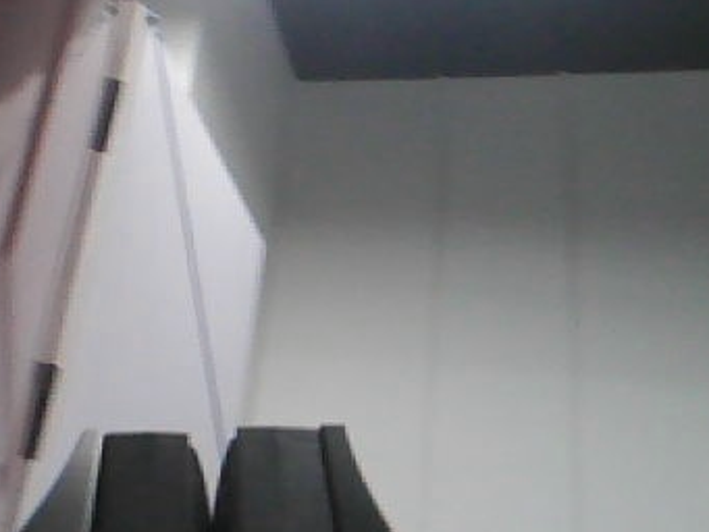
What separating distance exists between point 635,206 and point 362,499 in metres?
2.48

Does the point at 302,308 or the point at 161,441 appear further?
the point at 302,308

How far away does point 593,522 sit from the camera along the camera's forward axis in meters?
2.19

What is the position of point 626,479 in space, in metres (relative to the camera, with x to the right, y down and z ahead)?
(0.544, 0.432, 2.220)

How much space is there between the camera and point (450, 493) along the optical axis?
7.422 ft

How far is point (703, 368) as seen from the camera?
229.1cm

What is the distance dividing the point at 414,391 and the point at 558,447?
12.58 inches

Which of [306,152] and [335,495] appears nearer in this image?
[335,495]

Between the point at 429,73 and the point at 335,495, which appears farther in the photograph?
the point at 429,73

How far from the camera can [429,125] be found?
8.940 feet

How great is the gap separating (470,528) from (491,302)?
51.6 cm

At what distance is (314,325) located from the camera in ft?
8.12

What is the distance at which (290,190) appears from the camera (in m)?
2.67

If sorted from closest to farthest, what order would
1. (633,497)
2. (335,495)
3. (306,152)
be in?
1. (335,495)
2. (633,497)
3. (306,152)

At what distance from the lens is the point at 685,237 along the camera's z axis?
243.1 cm

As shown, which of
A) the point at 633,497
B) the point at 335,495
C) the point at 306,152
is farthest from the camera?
the point at 306,152

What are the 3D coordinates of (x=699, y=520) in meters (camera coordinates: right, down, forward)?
(0.663, 0.496, 2.159)

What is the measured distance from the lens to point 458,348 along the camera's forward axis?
7.859 ft

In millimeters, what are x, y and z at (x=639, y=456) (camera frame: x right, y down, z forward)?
(575, 389, 2241)

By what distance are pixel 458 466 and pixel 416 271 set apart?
48.1 cm

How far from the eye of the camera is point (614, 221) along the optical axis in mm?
2481

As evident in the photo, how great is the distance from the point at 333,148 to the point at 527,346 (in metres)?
0.74

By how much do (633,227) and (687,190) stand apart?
16.2 cm
